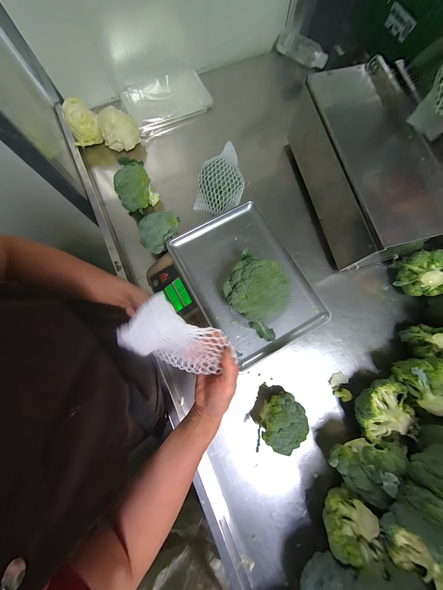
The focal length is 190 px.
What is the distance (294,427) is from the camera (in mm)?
395

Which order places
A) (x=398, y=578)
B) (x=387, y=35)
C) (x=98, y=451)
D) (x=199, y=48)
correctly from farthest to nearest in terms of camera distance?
1. (x=387, y=35)
2. (x=199, y=48)
3. (x=398, y=578)
4. (x=98, y=451)

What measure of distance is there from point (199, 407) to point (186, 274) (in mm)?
268

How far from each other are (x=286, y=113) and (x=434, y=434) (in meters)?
1.36

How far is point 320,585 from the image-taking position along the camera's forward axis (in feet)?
1.17

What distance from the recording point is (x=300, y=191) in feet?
2.16

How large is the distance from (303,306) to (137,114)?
2.655ft

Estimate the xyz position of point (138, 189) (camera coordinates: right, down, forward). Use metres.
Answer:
(-0.222, -0.285, 0.508)

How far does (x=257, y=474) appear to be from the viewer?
1.502 feet

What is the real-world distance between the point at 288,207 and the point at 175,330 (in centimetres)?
63.4

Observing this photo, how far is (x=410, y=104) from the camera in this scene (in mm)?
505

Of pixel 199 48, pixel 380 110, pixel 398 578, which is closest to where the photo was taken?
pixel 398 578

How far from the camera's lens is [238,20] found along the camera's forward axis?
2.495 ft

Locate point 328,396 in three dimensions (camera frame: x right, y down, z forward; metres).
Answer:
(0.279, 0.266, 0.493)

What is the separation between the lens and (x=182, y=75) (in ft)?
2.31

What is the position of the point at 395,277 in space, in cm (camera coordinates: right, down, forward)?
(51.6, -5.3, 56.1)

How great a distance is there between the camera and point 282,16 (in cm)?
79.8

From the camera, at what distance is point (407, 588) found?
1.035 feet

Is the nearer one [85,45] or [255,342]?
[255,342]

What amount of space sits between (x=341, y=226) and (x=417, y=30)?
2.848 feet

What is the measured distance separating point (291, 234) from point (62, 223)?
30.36 inches

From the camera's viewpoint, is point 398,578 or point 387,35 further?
point 387,35

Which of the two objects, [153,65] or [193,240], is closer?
[193,240]
